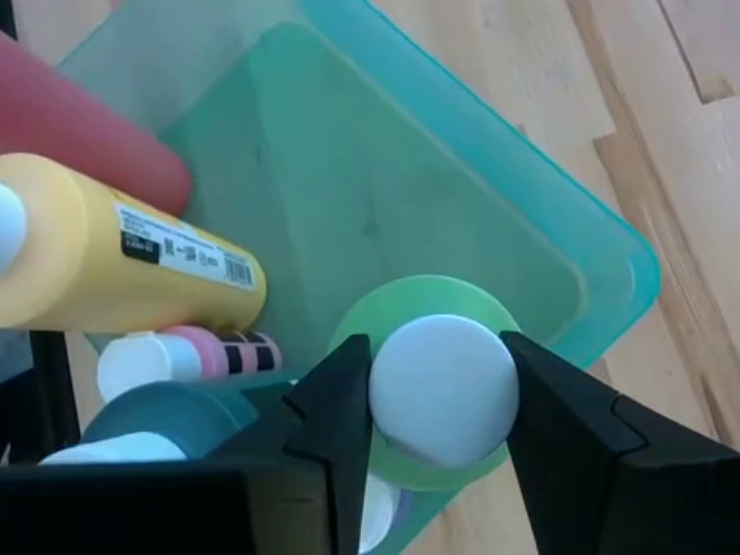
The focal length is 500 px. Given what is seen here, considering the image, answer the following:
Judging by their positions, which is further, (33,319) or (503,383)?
(33,319)

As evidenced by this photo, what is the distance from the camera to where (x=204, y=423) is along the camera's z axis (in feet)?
0.408

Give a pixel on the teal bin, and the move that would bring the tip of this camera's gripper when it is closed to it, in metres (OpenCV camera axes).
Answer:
(585, 264), offset (0.089, -0.024, 0.132)

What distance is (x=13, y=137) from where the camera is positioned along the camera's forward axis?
0.594ft

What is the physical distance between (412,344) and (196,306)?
139 mm

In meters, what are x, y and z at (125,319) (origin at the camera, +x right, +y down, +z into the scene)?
(-0.081, 0.014, 0.171)

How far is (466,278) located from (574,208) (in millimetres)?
64

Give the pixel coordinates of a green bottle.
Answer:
(417, 309)

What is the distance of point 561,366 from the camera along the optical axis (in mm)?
86

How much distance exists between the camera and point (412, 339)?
0.295 feet

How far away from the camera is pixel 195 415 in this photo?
126 millimetres

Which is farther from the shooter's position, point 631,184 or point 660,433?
point 631,184

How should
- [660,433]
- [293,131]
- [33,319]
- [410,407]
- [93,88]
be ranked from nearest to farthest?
[660,433], [410,407], [33,319], [293,131], [93,88]

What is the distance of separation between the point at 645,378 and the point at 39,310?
0.786 feet

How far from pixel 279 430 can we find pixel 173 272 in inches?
5.17

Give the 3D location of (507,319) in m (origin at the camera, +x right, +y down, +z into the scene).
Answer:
(0.031, 0.009, 0.110)

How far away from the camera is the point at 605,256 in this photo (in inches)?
9.38

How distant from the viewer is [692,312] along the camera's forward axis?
0.229m

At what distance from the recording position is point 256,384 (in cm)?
15.7
